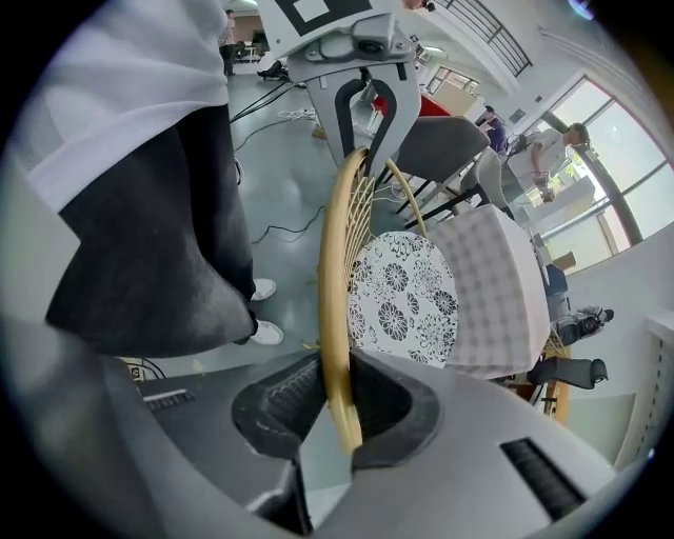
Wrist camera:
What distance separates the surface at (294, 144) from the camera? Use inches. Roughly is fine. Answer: It's roughly 45 in from the lens.
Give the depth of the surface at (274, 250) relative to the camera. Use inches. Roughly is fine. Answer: Roughly 33 in.
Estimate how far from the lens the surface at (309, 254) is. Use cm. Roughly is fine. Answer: It's 89 cm away.
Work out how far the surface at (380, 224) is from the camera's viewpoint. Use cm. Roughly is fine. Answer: Depth: 115 cm.
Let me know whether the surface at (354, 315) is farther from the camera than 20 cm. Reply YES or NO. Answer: YES
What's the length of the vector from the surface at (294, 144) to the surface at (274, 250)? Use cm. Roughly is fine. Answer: My estimate is 102 cm.
